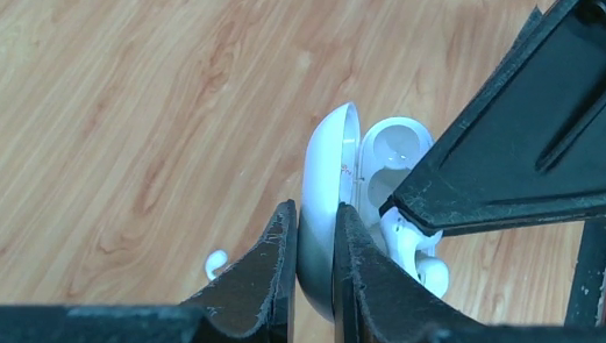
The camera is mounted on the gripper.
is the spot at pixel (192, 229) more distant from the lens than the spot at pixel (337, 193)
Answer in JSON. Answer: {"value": true}
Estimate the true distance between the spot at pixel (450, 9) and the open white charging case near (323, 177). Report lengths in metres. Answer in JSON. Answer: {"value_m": 0.445}
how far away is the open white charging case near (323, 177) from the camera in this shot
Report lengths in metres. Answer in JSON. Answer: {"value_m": 0.140}
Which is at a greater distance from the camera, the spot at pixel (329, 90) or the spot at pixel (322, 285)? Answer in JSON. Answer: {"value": "spot at pixel (329, 90)"}
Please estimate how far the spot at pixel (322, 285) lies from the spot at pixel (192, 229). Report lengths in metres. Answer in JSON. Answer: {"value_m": 0.310}
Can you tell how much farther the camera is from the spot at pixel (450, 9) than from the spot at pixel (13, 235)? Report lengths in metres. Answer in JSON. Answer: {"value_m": 0.105}
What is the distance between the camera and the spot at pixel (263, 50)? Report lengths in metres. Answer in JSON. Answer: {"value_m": 0.492}
